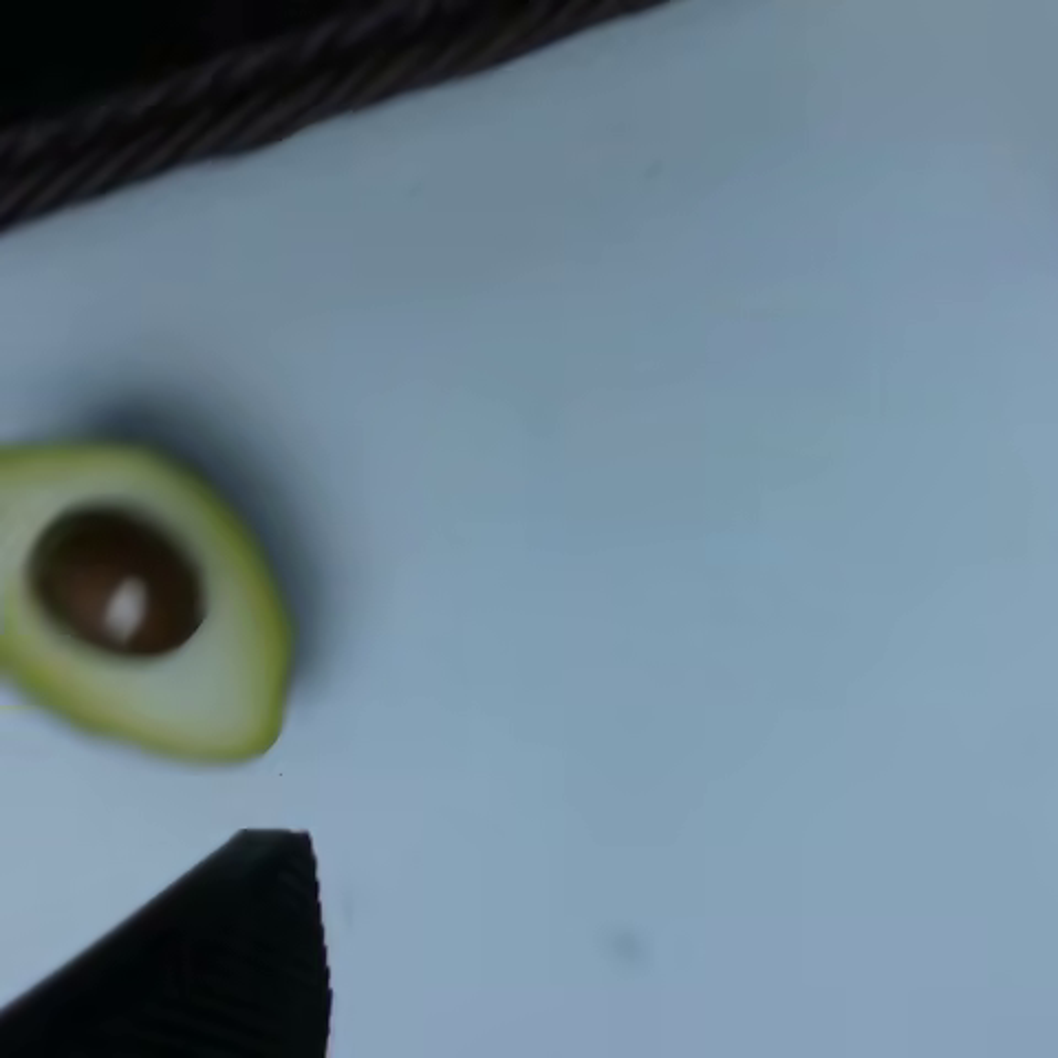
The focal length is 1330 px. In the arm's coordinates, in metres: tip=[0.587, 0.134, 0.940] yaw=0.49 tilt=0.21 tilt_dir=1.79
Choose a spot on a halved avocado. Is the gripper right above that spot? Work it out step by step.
Halved avocado: at (144, 622)
Where the gripper would land: (678, 482)
Gap right in the image ~ -0.126 m
Gap up in the image ~ -0.027 m
Image right, in the arm's axes = (cos(yaw), sin(yaw)) = (cos(0.49), sin(0.49)) = (0.882, 0.471)
Image up, in the arm's axes = (-sin(yaw), cos(yaw)) = (-0.471, 0.882)
Move = gap right * image right + gap up * image up = -0.126 * (0.882, 0.471) + (-0.027) * (-0.471, 0.882) = (-0.098, -0.083) m
New position = tip + move = (0.587, 0.134) + (-0.098, -0.083) = (0.489, 0.051) m
Length of the move = sqrt((-0.098)**2 + (-0.083)**2) = 0.128 m
Lined up (within 0.02 m)? 0.128 >= 0.02, so no
